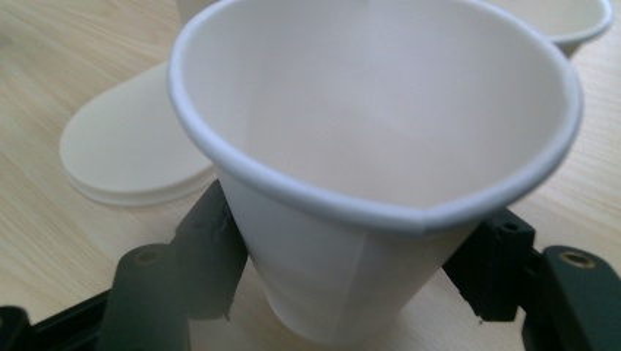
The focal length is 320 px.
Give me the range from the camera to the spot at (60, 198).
It's roughly 160 millimeters from the lens.
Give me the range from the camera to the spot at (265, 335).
It's roughly 118 millimeters from the lens.
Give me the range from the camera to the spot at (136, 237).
It's roughly 144 millimeters from the lens.
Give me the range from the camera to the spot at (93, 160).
It's roughly 161 millimeters from the lens.
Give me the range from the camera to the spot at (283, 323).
It's roughly 121 millimeters from the lens.
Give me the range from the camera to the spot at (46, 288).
It's roughly 129 millimeters from the lens.
